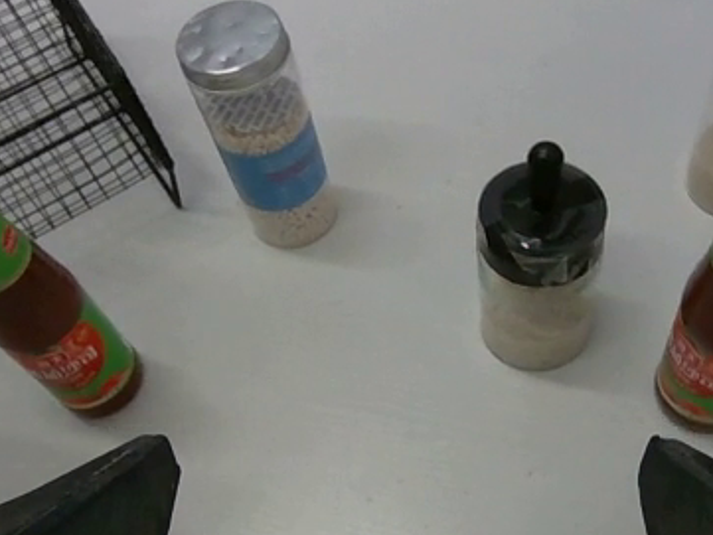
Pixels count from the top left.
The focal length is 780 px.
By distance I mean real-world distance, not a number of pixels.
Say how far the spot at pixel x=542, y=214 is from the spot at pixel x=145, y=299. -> 27.3 cm
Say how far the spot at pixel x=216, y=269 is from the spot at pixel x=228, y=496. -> 15.7 cm
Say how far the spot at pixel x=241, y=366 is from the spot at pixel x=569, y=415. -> 19.6 cm
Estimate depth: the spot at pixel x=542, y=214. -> 36.5 cm
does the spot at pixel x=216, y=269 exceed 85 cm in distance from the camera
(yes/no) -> No
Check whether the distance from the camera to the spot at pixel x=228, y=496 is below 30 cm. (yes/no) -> No
